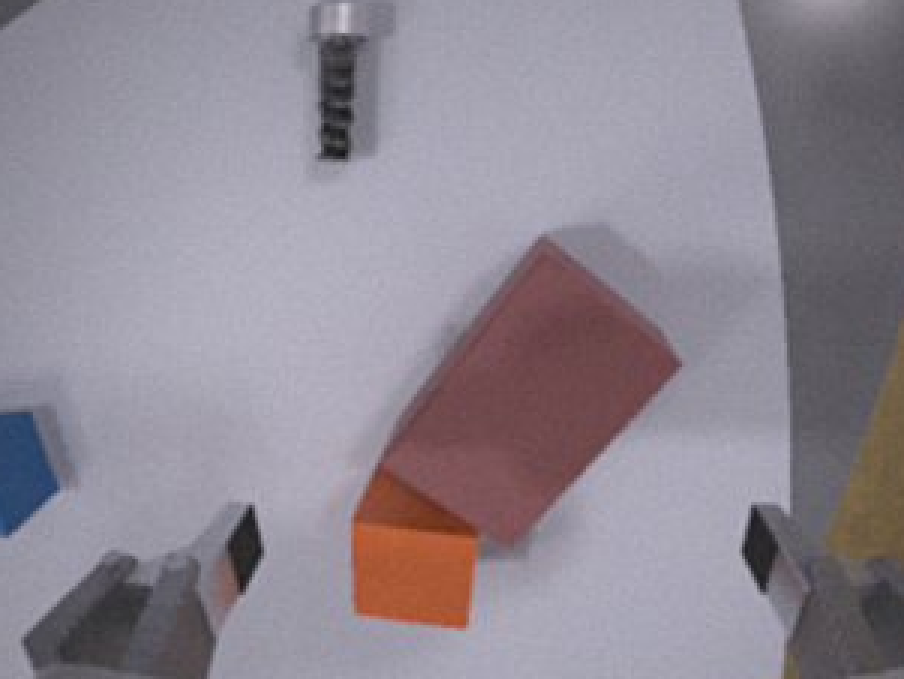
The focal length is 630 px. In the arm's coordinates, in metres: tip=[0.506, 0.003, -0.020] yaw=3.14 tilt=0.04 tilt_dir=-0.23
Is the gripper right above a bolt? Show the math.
Bolt: at (337, 70)
Going straight down, the gripper lands at: (509, 438)
Offset right in the picture ≈ -0.049 m
Offset up in the picture ≈ 0.101 m
Picture right, in the arm's axes = (cos(yaw), sin(yaw)) = (cos(3.14), sin(3.14)) = (-1.000, 0.002)
Picture up, in the arm's axes = (-sin(yaw), cos(yaw)) = (-0.002, -1.000)
Move = offset right × picture right + offset up × picture up = -0.049 × (-1.000, 0.002) + 0.101 × (-0.002, -1.000) = (0.049, -0.101) m
Goal = tip + move = (0.506, 0.003) + (0.049, -0.101) = (0.555, -0.098) m
Length of the move = √(0.049² + (-0.101)²) = 0.112 m
Lined up (within 0.02 m)? 0.112 ≥ 0.02, so no
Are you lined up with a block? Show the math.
Block: at (530, 395)
Going straight down, the gripper lands at: (509, 438)
Offset right in the picture ≈ 0.006 m
Offset up in the picture ≈ 0.013 m
Picture right, in the arm's axes = (cos(yaw), sin(yaw)) = (cos(3.14), sin(3.14)) = (-1.000, 0.002)
Picture up, in the arm's axes = (-sin(yaw), cos(yaw)) = (-0.002, -1.000)
Move = offset right × picture right + offset up × picture up = 0.006 × (-1.000, 0.002) + 0.013 × (-0.002, -1.000) = (-0.006, -0.013) m
Goal = tip + move = (0.506, 0.003) + (-0.006, -0.013) = (0.500, -0.010) m
Length of the move = √((-0.006)² + (-0.013)²) = 0.014 m
Lined up (within 0.02 m)? 0.014 < 0.02, so yes
